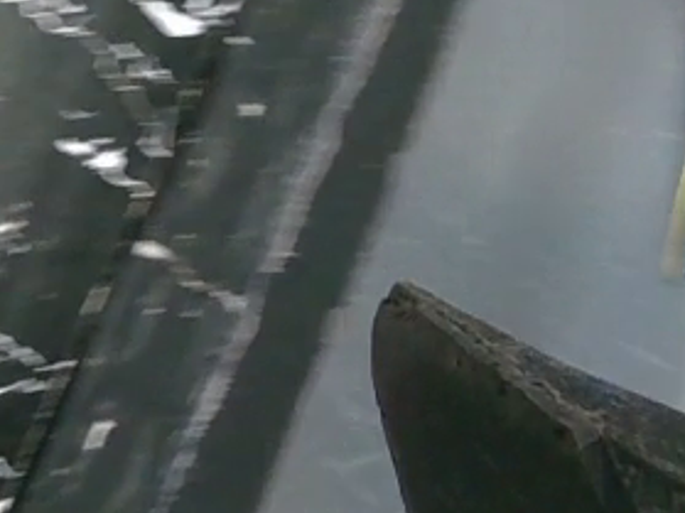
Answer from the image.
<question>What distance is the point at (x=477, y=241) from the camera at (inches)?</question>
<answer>23.0 in.</answer>
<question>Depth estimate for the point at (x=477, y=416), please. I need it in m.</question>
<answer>0.120 m.</answer>
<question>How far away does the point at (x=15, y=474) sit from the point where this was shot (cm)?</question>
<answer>39.7 cm.</answer>
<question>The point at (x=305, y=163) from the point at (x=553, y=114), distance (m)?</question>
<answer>0.187 m.</answer>
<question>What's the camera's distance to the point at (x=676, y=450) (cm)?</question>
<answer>9.4 cm.</answer>
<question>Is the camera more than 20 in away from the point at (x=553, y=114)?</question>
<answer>Yes.</answer>
